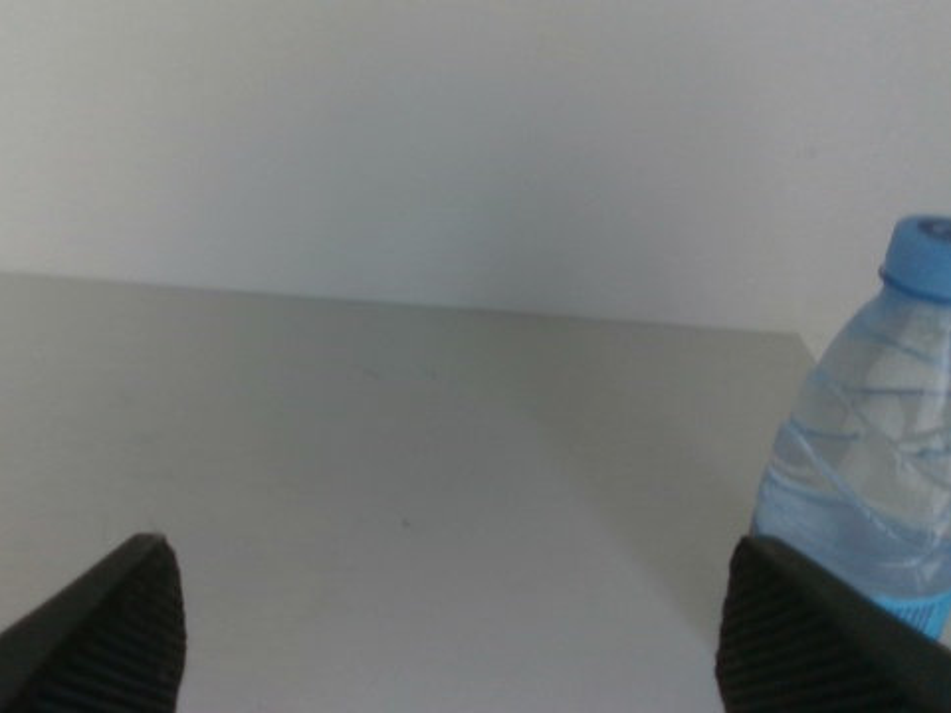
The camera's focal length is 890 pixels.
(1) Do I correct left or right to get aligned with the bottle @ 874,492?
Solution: Right.
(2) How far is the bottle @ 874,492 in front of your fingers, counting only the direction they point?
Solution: 0.135 m.
